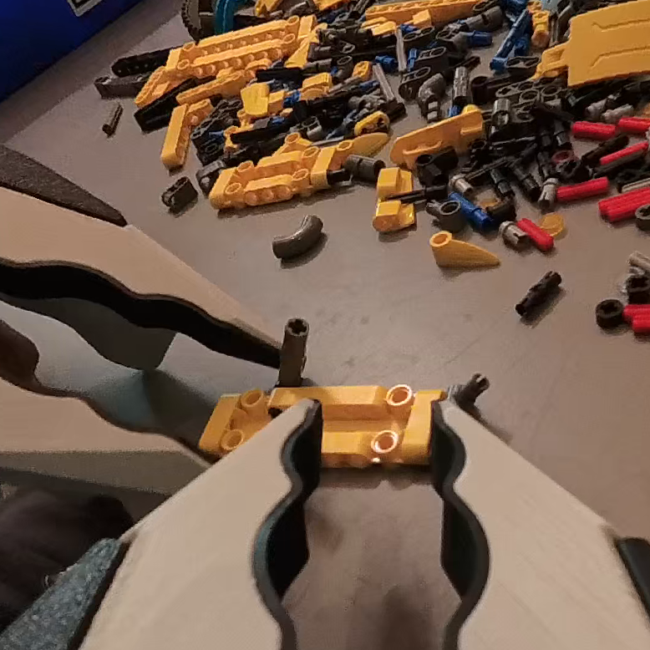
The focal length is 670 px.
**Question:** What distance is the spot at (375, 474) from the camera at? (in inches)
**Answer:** 7 in.

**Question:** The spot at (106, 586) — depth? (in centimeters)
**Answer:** 8 cm.

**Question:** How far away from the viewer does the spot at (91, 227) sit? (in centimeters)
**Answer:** 21 cm.

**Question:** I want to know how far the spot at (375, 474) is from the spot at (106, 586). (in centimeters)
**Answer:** 10 cm.

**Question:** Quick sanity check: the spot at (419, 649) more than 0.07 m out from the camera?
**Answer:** Yes.

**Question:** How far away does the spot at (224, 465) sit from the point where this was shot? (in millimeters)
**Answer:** 110 mm.

